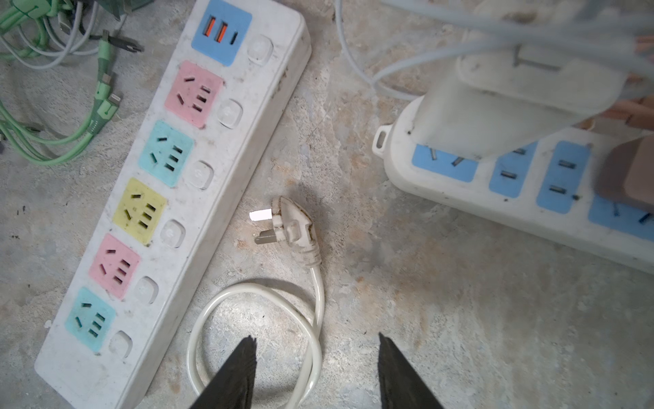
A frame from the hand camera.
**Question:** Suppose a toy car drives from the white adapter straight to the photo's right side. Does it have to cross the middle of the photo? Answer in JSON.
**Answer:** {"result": "no"}

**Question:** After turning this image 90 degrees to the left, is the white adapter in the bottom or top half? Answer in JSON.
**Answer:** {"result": "top"}

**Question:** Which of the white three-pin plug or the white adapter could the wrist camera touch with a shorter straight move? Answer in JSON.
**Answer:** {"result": "the white adapter"}

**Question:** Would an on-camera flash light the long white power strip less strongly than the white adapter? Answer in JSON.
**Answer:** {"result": "yes"}

